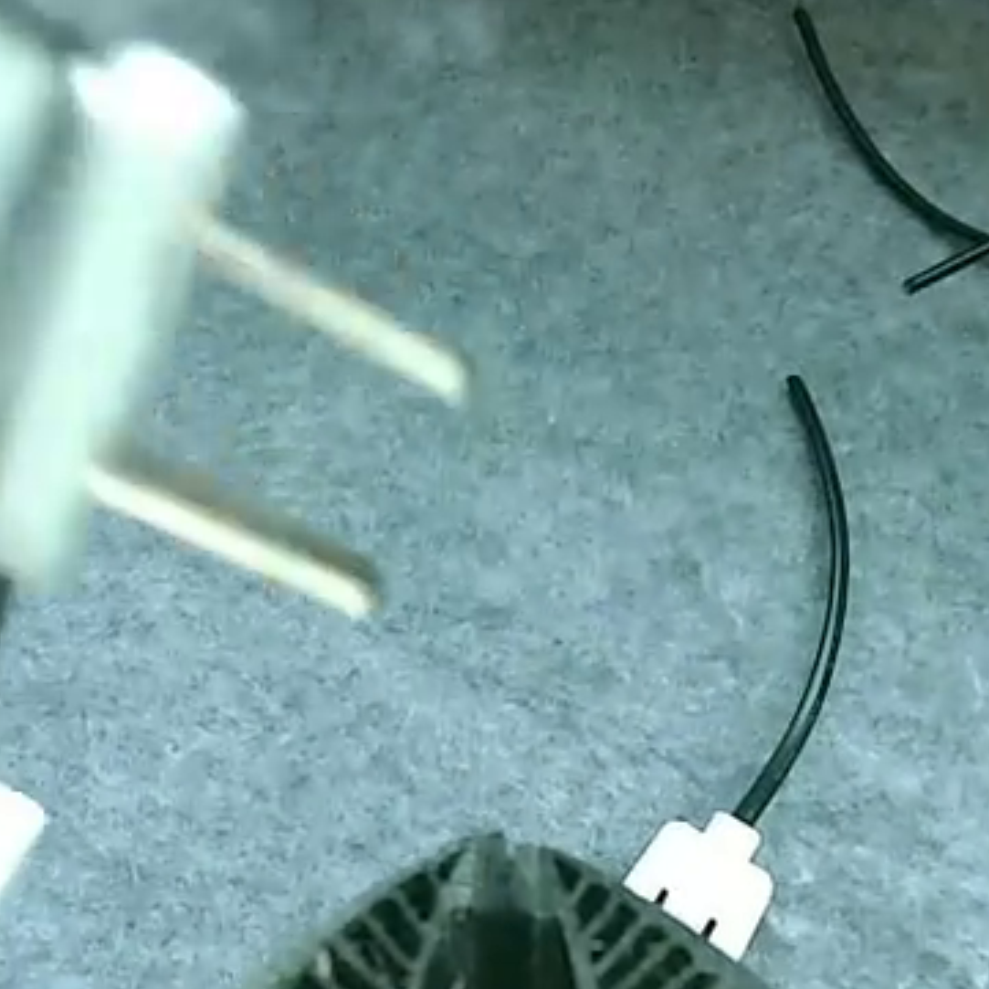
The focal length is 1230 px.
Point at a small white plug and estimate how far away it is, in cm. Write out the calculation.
Location: (694, 872)
Opposite edges: (656, 836), (766, 909)
Span in the image = sqrt((766 - 656)^2 + (909 - 836)^2) = 132 px
Actual span: about 2.8 cm
Distance = focal length * actual span / span in the image = 1230 * 2.8 / 132 = 26.1 cm
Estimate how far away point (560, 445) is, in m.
0.321
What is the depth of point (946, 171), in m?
0.337
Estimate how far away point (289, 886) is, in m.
0.289
